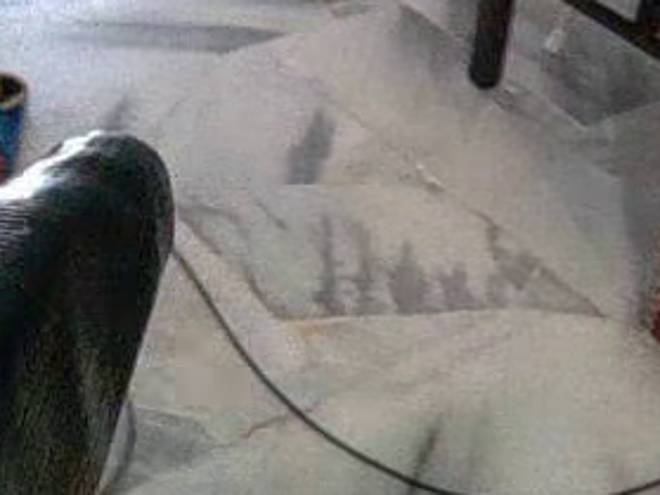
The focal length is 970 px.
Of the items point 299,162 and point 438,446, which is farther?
point 299,162

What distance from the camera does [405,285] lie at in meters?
1.062

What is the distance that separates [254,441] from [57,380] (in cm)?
87.5

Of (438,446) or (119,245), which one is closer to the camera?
(119,245)

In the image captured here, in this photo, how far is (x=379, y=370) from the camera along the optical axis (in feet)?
3.229

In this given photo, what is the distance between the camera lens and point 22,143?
3.969 ft

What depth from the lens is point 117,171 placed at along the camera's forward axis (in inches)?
3.56

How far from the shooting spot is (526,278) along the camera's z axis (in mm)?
1069

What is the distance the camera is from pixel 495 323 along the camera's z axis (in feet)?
3.365

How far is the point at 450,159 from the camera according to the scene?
1209 millimetres

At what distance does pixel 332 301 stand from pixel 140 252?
0.954 m

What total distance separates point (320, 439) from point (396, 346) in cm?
12.9

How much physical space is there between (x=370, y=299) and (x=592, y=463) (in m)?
0.281

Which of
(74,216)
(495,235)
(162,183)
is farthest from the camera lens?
(495,235)

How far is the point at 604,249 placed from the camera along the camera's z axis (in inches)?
43.28

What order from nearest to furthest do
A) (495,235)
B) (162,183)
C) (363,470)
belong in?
1. (162,183)
2. (363,470)
3. (495,235)

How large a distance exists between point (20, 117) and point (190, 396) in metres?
0.474

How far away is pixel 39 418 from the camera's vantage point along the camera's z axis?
2.81 inches

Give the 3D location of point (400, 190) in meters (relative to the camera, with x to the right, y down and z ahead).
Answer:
(0.086, -0.069, 1.167)

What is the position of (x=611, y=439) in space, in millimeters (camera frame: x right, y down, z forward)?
(269, 182, 930)

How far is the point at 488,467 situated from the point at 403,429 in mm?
87

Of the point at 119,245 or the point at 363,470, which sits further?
the point at 363,470

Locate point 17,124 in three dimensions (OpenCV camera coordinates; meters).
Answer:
(-0.384, -0.154, 1.220)
